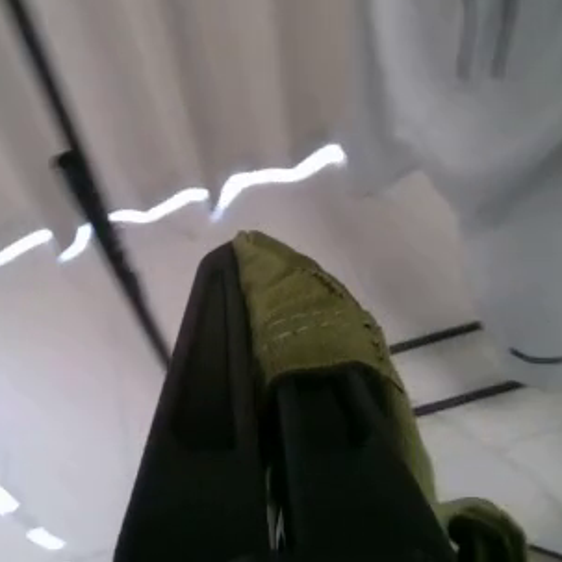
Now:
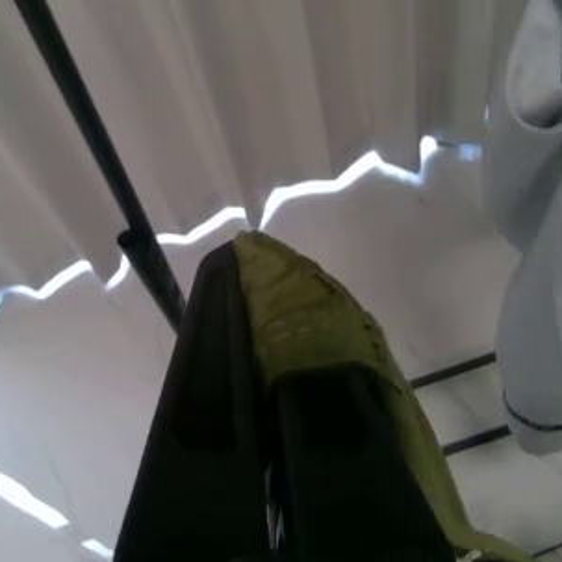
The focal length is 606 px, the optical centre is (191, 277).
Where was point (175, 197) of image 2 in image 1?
[137, 176]
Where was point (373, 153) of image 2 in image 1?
[332, 146]
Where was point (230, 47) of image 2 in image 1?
[198, 27]
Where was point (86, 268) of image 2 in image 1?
[45, 238]
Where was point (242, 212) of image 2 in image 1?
[202, 195]
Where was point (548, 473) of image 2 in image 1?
[469, 451]
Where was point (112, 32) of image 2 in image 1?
[83, 0]
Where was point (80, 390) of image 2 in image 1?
[28, 355]
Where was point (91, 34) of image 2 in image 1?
[62, 0]
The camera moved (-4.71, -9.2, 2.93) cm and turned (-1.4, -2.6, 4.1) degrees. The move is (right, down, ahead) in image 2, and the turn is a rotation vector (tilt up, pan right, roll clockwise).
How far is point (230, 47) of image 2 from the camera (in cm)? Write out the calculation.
In image 1: (198, 27)
Lens distortion: small
Corrected for the turn = (198, 27) rotated by (1.4, 2.6, -4.1) degrees = (207, 8)
Disparity in y = 8 - 47 = -39 px
Pixels from centre = 8 - 277 = -269 px
Depth = (focal length * move down - pixels from centre * move ahead) / disparity = (606 * (-9.2) - (-269) * 2.93) / (-39) = (-5575.2 - (-788.17)) / (-39) = -4787.03 / (-39) = 122.7 cm
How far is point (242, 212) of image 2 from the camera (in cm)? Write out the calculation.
In image 1: (202, 195)
Lens distortion: small
Corrected for the turn = (202, 195) rotated by (1.4, 2.6, -4.1) degrees = (223, 178)
Disparity in y = 178 - 212 = -34 px
Pixels from centre = 178 - 277 = -99 px
Depth = (focal length * move down - pixels from centre * move ahead) / disparity = (606 * (-9.2) - (-99) * 2.93) / (-34) = (-5575.2 - (-290.07)) / (-34) = -5285.13 / (-34) = 155.4 cm
